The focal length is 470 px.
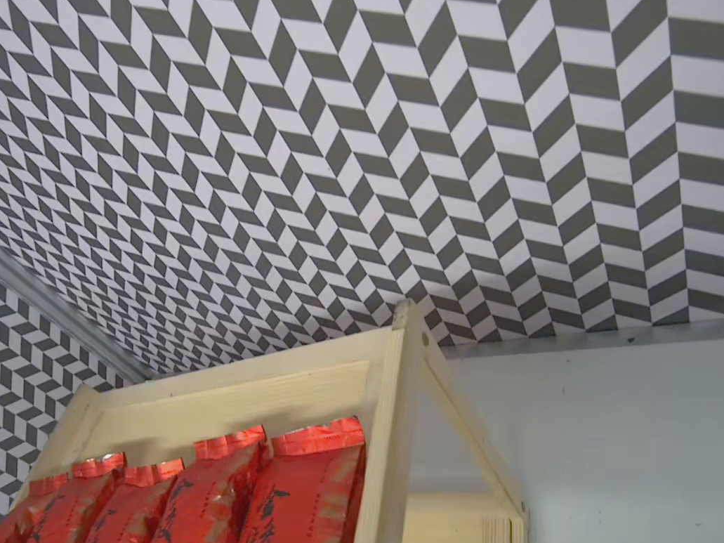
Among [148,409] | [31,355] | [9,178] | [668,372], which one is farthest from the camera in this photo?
[31,355]

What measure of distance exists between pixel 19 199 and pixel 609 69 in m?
0.611

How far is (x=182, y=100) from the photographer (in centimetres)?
39.1

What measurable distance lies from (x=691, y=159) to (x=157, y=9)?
364 millimetres

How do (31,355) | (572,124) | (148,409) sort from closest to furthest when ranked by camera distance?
(148,409) → (572,124) → (31,355)

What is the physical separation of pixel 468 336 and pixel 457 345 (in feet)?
0.047

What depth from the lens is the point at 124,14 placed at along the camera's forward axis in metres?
0.349

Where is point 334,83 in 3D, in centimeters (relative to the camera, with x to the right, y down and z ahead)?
(-2.3, -12.1, 35.9)

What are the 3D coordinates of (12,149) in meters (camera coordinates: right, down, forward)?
(-0.387, -0.127, 0.480)

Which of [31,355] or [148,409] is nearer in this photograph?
[148,409]

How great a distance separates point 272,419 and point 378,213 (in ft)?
0.762

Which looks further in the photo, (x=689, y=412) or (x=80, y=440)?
(x=689, y=412)

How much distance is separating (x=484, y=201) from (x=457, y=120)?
68 mm

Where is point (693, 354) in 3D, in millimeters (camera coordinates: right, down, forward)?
(247, 64, 412)

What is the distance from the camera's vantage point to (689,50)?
1.026 feet

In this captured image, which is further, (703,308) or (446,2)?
(703,308)

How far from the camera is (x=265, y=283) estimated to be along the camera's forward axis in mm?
534

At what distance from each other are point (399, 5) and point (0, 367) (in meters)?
0.713

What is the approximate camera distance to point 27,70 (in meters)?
0.403

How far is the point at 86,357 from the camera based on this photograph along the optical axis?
2.447 feet

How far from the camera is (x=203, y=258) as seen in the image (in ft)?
1.741

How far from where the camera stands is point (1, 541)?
235 millimetres

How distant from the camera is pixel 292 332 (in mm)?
592
